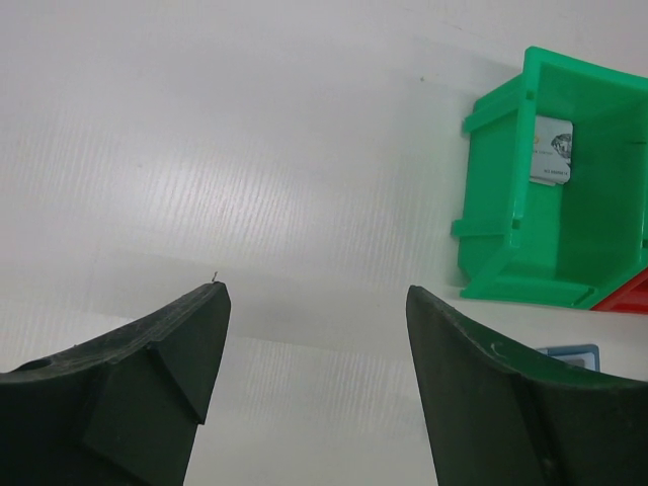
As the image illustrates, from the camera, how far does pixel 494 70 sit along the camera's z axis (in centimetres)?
34.7

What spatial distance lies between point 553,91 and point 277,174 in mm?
221

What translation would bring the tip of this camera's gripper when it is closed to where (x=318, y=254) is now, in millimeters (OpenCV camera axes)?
(-3, -10, 164)

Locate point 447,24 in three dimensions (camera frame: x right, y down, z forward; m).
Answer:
(0.102, -0.191, 0.338)

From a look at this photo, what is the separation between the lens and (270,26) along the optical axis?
1.003ft

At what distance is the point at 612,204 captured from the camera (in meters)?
0.312

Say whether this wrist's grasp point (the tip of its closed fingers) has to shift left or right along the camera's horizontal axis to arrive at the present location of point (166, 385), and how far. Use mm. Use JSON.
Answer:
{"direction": "left", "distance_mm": 34}

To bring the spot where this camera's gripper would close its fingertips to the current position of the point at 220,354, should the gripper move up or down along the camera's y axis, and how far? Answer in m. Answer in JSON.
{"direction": "down", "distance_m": 0.022}

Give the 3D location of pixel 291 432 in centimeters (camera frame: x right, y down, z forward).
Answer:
(-2.9, 14.6, 30.9)

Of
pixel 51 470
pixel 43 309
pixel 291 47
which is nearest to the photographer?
pixel 51 470

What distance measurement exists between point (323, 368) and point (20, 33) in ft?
1.057

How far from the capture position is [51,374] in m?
0.062

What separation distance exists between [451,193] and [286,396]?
0.704 ft

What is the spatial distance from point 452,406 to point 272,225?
232 millimetres

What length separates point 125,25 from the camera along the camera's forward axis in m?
0.283

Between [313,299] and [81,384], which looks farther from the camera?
[313,299]

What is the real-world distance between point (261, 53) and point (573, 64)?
0.226 metres

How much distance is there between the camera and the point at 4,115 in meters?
0.267

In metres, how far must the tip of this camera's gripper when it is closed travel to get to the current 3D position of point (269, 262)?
0.161

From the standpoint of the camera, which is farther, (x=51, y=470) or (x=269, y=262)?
(x=269, y=262)

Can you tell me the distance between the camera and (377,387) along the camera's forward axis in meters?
0.324

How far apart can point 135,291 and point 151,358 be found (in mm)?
224

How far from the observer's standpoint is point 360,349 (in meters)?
0.321

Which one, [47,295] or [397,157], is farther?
[397,157]

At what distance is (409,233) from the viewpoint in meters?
0.330

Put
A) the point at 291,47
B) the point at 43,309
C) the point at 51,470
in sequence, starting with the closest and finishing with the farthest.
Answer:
the point at 51,470, the point at 43,309, the point at 291,47

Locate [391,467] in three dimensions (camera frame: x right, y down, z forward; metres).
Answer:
(0.052, 0.183, 0.327)
